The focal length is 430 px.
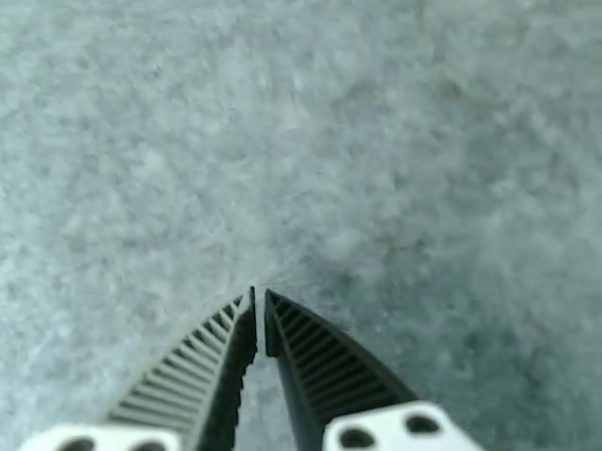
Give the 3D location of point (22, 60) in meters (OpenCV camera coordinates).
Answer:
(-0.107, -0.065, 0.170)

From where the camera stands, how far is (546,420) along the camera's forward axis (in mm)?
135

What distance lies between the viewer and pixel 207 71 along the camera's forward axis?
16.0cm

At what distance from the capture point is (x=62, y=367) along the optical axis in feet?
0.506

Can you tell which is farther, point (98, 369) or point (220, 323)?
point (98, 369)

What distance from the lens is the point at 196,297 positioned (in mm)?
152

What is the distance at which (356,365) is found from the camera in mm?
93

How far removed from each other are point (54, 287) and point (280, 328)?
9.8 cm

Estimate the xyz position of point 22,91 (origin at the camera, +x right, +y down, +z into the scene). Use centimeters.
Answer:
(-10.6, -5.2, 16.8)

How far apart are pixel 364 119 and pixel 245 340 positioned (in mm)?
87

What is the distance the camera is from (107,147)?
16.1cm

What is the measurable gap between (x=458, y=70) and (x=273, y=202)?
0.258 feet

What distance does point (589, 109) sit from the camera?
0.143 metres

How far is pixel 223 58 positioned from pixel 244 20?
0.054 ft

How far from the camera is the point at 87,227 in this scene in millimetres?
159

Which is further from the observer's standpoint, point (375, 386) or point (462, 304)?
point (462, 304)

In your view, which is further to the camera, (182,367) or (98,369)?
(98,369)

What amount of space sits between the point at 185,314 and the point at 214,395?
0.070m

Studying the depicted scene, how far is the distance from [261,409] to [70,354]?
7.2 centimetres

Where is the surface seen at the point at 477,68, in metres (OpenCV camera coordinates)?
(0.063, -0.054, 0.148)

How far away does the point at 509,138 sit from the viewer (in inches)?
5.71
